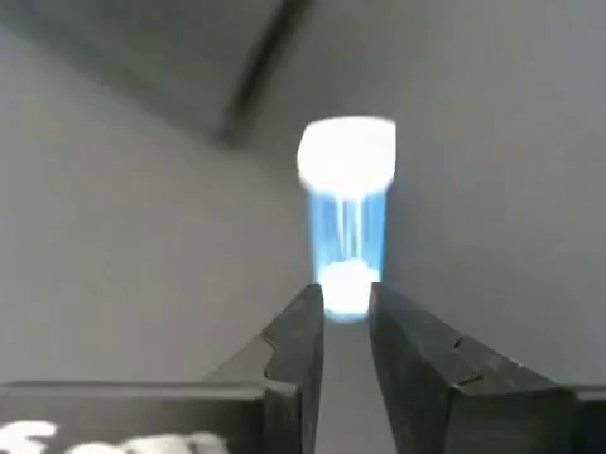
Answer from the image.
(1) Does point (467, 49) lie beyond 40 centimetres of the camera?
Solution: no
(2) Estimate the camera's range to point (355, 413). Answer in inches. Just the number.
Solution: 6.1
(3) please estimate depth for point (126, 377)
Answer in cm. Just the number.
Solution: 18.2
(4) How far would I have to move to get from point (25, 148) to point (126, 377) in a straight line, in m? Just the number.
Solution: 0.128
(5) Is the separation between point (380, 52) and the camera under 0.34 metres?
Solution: yes
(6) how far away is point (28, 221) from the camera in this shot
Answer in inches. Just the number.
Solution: 8.0
